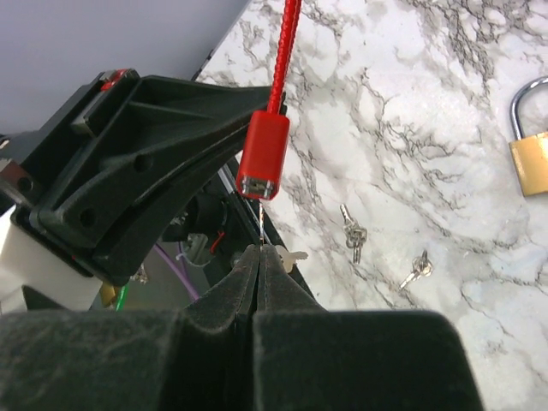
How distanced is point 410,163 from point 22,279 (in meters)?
0.346

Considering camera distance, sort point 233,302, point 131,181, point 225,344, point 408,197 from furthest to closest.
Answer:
point 408,197 → point 131,181 → point 233,302 → point 225,344

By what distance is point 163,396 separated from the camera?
1.26 inches

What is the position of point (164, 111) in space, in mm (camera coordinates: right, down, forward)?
(-57, -49, 172)

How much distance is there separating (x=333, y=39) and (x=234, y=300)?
1.416 feet

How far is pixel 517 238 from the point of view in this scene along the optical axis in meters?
0.300

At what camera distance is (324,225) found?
0.421 meters

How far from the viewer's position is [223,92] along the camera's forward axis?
0.183 metres

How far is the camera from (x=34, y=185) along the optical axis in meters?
0.135

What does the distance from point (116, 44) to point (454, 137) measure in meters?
0.519

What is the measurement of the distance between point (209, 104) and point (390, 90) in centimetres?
27.3

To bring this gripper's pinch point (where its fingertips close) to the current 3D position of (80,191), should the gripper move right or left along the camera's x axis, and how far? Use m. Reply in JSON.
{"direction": "left", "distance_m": 0.073}

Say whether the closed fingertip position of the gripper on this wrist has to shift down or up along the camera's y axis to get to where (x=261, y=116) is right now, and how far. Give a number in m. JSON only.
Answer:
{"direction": "up", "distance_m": 0.058}

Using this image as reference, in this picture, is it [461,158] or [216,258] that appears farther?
[216,258]

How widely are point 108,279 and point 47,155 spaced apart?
63 millimetres

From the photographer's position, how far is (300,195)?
445 millimetres

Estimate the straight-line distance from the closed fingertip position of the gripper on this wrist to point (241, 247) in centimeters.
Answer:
35.4

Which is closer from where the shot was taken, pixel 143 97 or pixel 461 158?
pixel 143 97

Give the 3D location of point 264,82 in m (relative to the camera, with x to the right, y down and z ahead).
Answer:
(-0.018, -0.186, 0.501)

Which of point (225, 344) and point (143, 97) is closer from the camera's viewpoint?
point (225, 344)

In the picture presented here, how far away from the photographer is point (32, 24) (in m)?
0.464

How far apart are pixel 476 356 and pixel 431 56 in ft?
1.005

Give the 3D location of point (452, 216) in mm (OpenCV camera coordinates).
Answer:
(176, 9, 334)

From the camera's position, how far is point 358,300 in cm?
38.6

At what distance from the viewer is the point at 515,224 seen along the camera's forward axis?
30.2 centimetres

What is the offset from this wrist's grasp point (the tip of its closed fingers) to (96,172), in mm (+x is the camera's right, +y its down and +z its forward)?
(-75, -35, 2)

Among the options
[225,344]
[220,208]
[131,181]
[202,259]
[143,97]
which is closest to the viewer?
[225,344]
